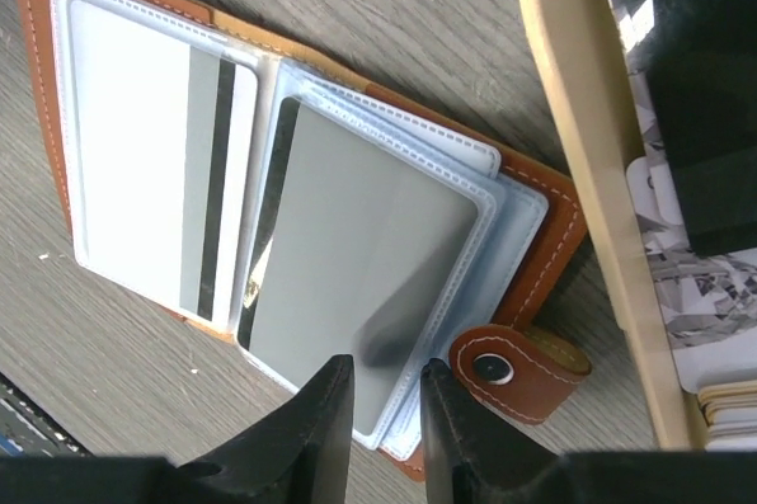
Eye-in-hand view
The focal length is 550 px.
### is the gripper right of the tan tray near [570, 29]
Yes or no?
no

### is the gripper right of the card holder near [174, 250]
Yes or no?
yes

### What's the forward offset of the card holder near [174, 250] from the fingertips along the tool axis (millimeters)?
~39 mm

